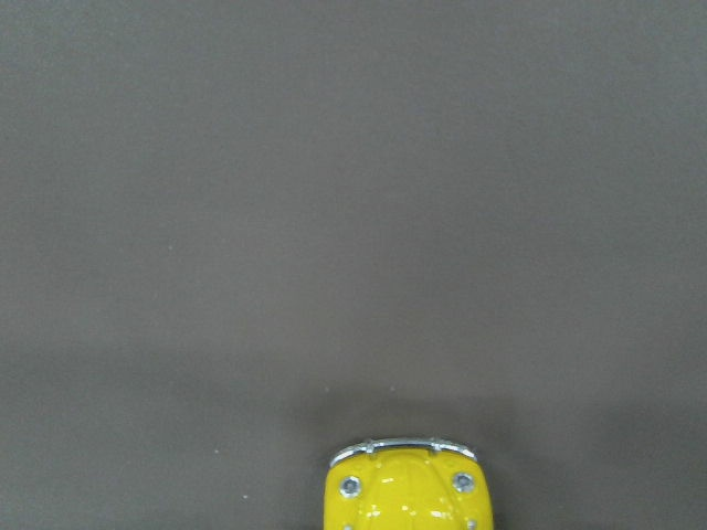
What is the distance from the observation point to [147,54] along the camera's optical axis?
13.9 cm

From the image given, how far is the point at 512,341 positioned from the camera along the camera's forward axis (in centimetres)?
15.5

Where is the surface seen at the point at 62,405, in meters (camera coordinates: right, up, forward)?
(-0.089, -0.042, 0.156)

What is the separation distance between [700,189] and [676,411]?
0.069 metres

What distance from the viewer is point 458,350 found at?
155mm

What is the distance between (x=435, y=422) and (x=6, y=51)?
162 millimetres

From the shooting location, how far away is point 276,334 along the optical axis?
6.03 inches

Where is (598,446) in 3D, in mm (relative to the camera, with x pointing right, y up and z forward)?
(77, -57, 162)

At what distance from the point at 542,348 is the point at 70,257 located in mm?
142

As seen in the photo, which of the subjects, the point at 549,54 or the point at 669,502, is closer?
the point at 549,54

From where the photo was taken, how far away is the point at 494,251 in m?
0.150

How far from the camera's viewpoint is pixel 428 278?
15.1 centimetres

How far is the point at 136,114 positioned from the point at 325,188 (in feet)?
0.183

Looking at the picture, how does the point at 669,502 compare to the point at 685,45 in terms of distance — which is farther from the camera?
the point at 669,502

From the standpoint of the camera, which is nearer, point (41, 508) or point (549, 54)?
point (549, 54)

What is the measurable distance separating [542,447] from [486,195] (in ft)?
0.267

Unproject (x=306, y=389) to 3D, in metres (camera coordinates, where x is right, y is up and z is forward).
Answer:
(-0.014, -0.037, 0.156)

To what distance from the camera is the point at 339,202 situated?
146 millimetres

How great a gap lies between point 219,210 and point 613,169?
0.113 metres

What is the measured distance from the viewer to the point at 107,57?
0.455 feet

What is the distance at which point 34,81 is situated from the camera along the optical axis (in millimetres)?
139
